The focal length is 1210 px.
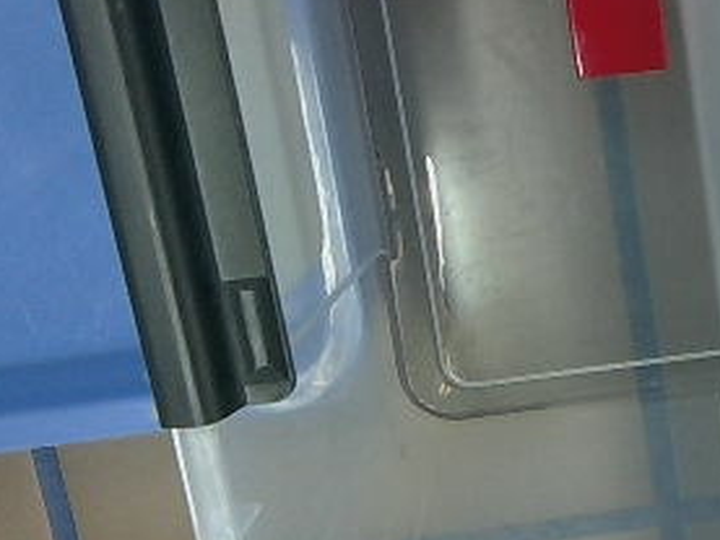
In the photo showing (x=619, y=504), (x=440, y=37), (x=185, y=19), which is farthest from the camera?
(x=619, y=504)

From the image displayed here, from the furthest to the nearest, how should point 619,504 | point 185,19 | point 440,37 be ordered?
point 619,504 → point 440,37 → point 185,19

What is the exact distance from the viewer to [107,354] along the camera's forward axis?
48.5 centimetres

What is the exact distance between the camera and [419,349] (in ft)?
1.531

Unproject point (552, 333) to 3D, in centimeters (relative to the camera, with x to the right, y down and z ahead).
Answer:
(7.3, 2.5, 45.8)

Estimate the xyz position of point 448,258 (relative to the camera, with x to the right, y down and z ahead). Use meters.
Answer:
(0.033, -0.004, 0.456)

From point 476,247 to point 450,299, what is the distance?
0.023 meters

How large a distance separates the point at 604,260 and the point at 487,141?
0.208 feet

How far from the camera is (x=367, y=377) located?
44.3 centimetres

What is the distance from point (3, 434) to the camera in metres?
0.473

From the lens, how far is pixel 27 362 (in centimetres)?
49.1

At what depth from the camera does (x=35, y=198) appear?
0.473 metres

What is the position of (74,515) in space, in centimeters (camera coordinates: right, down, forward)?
(-11.2, 9.7, 50.8)

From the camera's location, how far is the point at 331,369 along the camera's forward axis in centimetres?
40.8

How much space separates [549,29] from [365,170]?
3.35 inches

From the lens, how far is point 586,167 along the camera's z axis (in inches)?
17.30

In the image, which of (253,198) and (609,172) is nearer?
(253,198)

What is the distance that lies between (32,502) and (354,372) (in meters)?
0.160

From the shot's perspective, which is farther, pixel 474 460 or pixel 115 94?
pixel 474 460

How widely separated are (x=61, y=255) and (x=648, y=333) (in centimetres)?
22.5

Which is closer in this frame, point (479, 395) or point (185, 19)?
point (185, 19)

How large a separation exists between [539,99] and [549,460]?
0.142m

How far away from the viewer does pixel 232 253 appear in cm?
28.9
